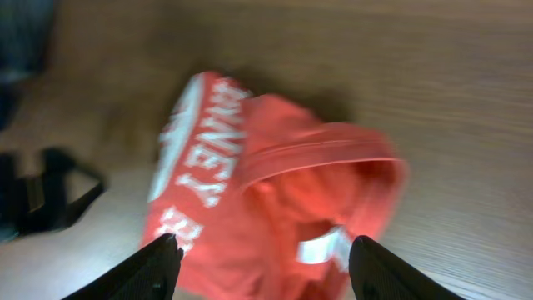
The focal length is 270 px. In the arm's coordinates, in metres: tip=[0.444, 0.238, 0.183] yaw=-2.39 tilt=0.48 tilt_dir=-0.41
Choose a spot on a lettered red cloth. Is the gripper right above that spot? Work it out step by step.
Lettered red cloth: at (276, 183)
Spot straight below the gripper: (298, 191)
Offset right in the image ≈ -0.018 m
Offset up in the image ≈ 0.007 m
Image right, in the arm's axes = (cos(yaw), sin(yaw)) = (cos(-2.39), sin(-2.39)) = (-0.731, -0.683)
Image up, in the arm's axes = (-sin(yaw), cos(yaw)) = (0.683, -0.731)
Move = offset right × image right + offset up × image up = -0.018 × (-0.731, -0.683) + 0.007 × (0.683, -0.731) = (0.018, 0.007) m
New position = tip + move = (0.444, 0.238) + (0.018, 0.007) = (0.462, 0.245) m
Distance to move = √(0.018² + 0.007²) = 0.019 m
Lined up (within 0.02 m)? 0.019 < 0.02, so yes
